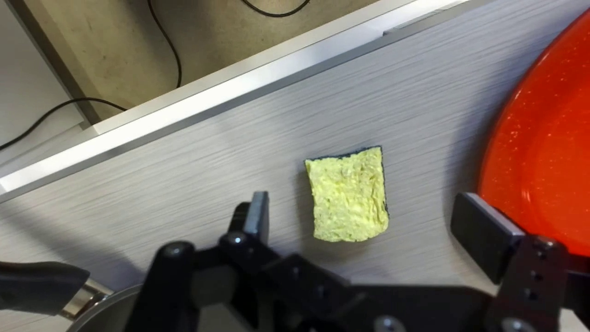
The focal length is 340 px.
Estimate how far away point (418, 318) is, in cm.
8.6
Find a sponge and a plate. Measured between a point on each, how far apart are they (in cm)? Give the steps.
Sponge: at (350, 198), depth ≈ 23.5 cm
Plate: at (552, 166), depth ≈ 23.6 cm
Offset across the image ≈ 14.3 cm
Depth offset = 23.6 − 23.5 = 0.1 cm
Total distance = √(offset across the image² + depth offset²) = √(14.3² + 0.1²) = 14.3 cm
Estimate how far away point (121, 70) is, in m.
1.22
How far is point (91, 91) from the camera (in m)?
1.25
